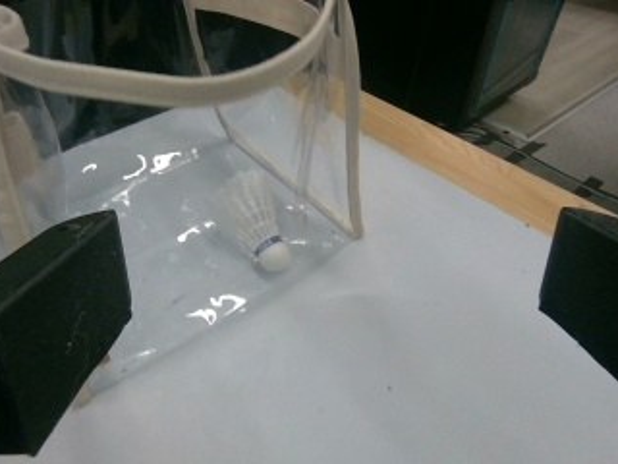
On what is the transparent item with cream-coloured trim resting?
On a pale, flat surface
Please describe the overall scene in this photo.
A transparent bag with cream-coloured edging rests on a pale surface with a wooden edge, and a shuttlecock is visible at the bag. Two dark gripper fingers appear at the left and right sides of the view. Dark equipment and part of the floor can be seen in the background.
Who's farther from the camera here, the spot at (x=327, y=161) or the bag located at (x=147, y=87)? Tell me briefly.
The spot at (x=327, y=161) is the more distant one.
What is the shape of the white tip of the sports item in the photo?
The white tip is rounded, like a dome.
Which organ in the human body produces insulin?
The pancreas
